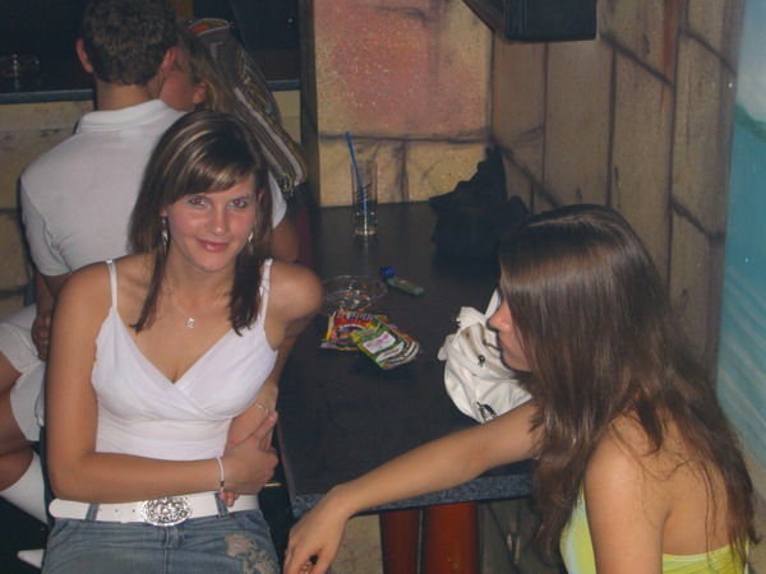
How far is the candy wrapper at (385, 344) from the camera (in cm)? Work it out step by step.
Edges: (365, 326), (408, 363)
Actual size ≈ 9.8 cm
Size in pixels = √((408 - 365)² + (363 - 326)²) = 57 px
Focal length ≈ 1500 px
Depth = focal length × actual size / size in pixels = 1500 × 9.8 / 57 = 257.9 cm
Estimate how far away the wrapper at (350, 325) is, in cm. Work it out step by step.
Edges: (330, 315), (388, 322)
Actual size ≈ 10.2 cm
Size in pixels = √((388 - 330)² + (322 - 315)²) = 58 px
Depth = focal length × actual size / size in pixels = 1500 × 10.2 / 58 = 263.8 cm
